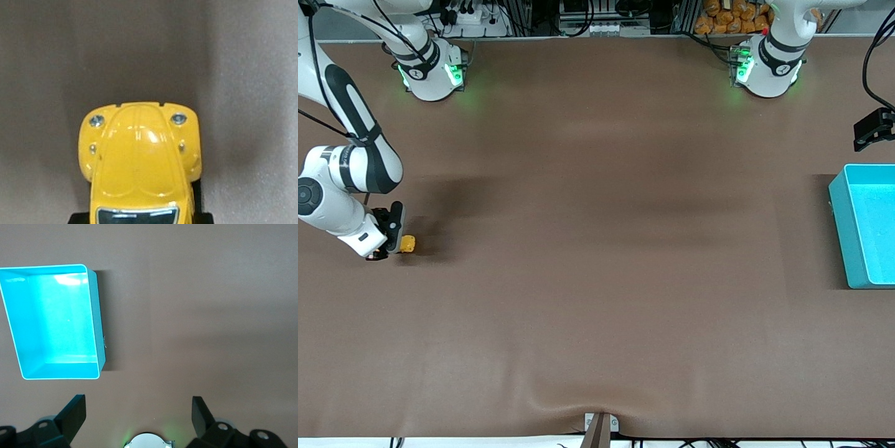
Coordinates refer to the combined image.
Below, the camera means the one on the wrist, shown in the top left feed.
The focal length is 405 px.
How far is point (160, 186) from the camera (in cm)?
13.9
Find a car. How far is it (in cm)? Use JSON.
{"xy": [139, 220], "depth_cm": 13.6}
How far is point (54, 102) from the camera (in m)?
0.171
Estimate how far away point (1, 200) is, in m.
0.180
